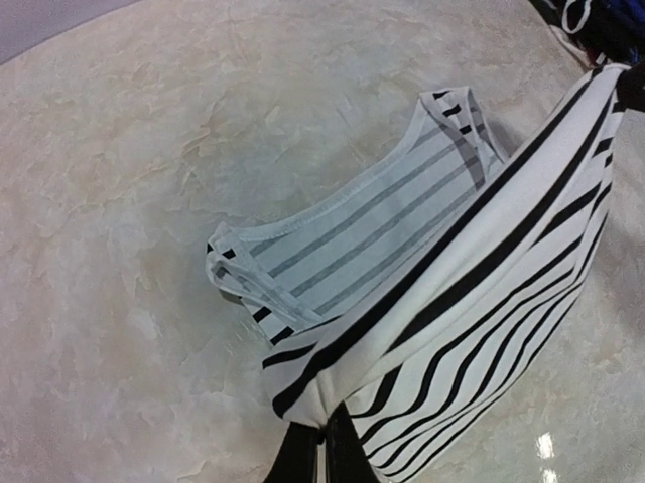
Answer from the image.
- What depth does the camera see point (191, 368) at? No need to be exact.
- 20 centimeters
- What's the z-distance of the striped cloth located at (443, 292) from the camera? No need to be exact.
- 9 centimeters
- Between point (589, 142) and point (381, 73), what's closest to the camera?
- point (589, 142)
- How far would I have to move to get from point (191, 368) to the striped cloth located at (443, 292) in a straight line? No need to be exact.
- 17 centimeters
